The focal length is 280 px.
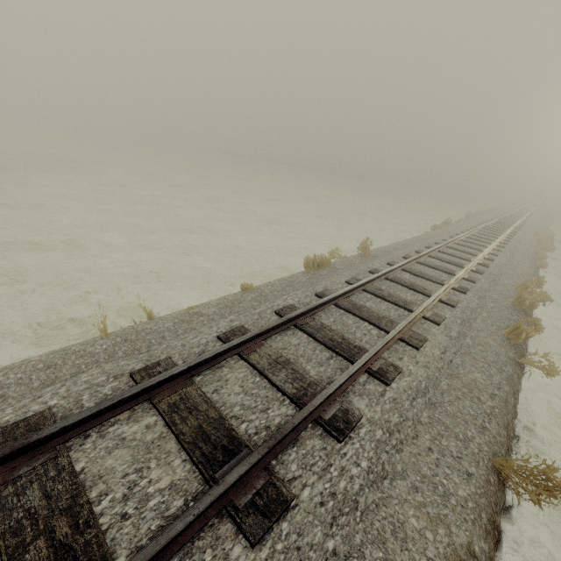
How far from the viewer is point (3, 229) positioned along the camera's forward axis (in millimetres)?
10195

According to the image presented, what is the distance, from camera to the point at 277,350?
4.74 m

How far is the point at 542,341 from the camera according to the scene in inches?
349

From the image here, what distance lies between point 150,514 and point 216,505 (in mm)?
577

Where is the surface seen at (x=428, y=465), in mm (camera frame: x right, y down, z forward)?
(1816, 2269, 3449)

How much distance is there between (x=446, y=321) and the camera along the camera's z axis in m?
6.62

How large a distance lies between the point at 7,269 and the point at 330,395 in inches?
375

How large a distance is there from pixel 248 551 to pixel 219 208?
741 inches

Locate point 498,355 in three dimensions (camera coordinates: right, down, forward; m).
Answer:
(4.62, 1.59, 5.95)

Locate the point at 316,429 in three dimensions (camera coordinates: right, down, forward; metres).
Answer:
(0.44, 1.85, 3.50)

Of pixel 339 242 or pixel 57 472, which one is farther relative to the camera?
pixel 339 242

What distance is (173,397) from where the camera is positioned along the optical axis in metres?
3.52

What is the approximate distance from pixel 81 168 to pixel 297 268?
2149 centimetres

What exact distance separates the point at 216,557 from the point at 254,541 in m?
0.32

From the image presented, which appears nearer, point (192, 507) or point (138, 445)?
point (192, 507)

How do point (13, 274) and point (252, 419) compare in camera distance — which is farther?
point (13, 274)

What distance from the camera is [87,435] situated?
301 centimetres

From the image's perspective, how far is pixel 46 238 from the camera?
10.1 m

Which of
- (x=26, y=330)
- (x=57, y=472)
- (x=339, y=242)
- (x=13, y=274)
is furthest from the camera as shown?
(x=339, y=242)

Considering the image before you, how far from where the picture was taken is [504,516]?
12.1 feet

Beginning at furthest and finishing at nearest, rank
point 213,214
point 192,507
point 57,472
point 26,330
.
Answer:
point 213,214
point 26,330
point 57,472
point 192,507

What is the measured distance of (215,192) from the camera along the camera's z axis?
23.7 metres
